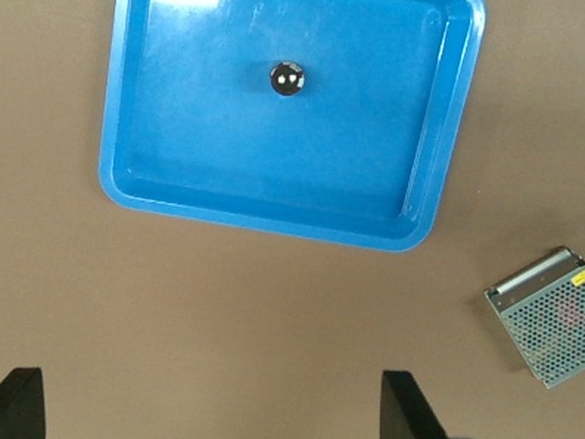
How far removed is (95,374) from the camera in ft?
2.122

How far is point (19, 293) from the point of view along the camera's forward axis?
1.998ft

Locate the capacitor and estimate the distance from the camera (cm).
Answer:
(288, 77), 50.0 cm

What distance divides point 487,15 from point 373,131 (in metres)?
0.152

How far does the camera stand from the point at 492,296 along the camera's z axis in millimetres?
634

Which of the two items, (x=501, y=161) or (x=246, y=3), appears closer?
(x=246, y=3)

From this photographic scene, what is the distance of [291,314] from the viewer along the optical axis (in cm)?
63.8

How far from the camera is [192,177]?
1.899 feet

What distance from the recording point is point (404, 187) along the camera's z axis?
597 mm

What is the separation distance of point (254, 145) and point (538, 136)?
0.941 ft

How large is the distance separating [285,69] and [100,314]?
0.337m

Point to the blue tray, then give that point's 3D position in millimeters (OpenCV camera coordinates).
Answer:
(165, 178), at (-130, -42, 577)

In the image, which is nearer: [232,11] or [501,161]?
[232,11]

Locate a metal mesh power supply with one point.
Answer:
(559, 317)

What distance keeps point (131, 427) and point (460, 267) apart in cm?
41.9

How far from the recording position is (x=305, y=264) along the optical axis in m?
0.619

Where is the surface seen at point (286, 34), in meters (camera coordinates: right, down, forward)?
(-0.006, -0.178, 0.540)

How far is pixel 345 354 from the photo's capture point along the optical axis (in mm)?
658

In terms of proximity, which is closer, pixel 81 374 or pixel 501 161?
pixel 501 161

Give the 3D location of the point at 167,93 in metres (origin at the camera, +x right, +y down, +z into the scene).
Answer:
(-0.124, -0.124, 0.549)
